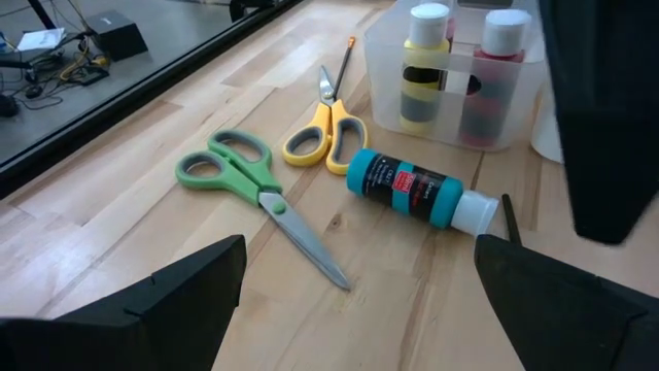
- Which object is farther from the gripper's fingertips in 3D space, the yellow-and-black bottle seen at (424, 67) or the teal paint bottle seen at (415, 188)?
= yellow-and-black bottle
- Tell me whether the teal paint bottle seen at (415, 188) needs to go down or up in the image to reach the red bottle seen at (490, 77).
= up
- Looking across the image horizontally, which side of the gripper fingers is the red bottle seen at (490, 77) on?
= right
